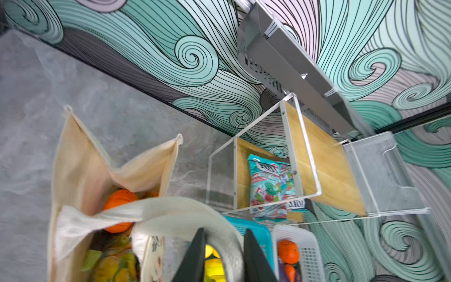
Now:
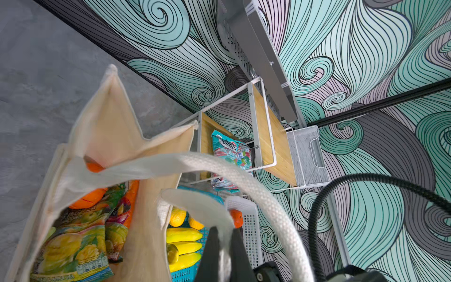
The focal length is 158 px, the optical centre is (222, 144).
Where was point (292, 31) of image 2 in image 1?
[329, 33]
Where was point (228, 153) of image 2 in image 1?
[268, 178]
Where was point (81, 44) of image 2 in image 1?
[137, 97]
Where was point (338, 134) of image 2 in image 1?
[430, 138]
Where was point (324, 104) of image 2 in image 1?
[397, 103]
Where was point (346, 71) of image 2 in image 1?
[423, 57]
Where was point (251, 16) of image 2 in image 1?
[275, 34]
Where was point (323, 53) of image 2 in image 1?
[380, 45]
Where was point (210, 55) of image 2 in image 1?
[242, 81]
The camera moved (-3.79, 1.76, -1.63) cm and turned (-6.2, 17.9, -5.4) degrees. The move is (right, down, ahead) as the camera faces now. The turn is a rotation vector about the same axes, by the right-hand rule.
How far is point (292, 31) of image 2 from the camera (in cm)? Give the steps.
Match in image 1: (329, 33)
Lens distortion: small, but non-square pixels can throw off triangulation
Depth by eye ≈ 45.3 cm
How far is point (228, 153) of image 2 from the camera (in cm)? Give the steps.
Match in image 1: (268, 178)
Lens distortion: small
Corrected for the turn = (268, 178) rotated by (6.2, -17.9, 5.4) degrees = (215, 161)
Shift in x = 215 − 228 = -13 px
Pixels from centre = 215 − 222 = -7 px
Depth = (focal length × move right − pixels from centre × move ahead) / shift = (158 × (-3.79) − (-7) × (-1.63)) / (-13) = (-598.82 − 11.41) / (-13) = -610.23 / (-13) = 46.9 cm
